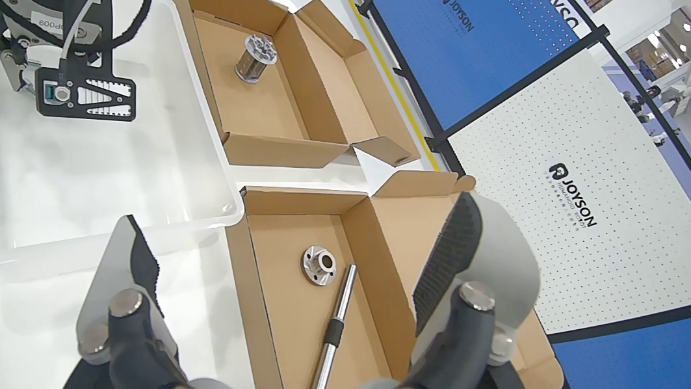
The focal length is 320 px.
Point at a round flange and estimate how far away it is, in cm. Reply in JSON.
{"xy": [318, 263], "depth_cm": 41.5}
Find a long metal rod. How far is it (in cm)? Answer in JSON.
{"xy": [335, 325], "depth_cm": 37.6}
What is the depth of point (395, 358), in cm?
39.1
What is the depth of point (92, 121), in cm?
35.2
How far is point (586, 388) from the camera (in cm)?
152.7
